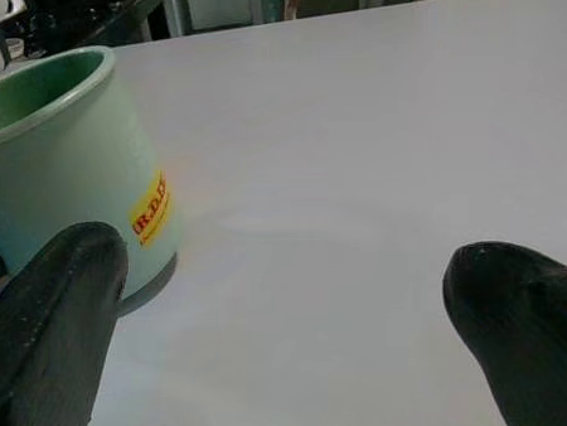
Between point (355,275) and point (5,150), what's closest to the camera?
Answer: Point (5,150).
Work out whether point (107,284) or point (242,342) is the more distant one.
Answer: Point (242,342).
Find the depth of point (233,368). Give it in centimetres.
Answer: ~17.6 cm.
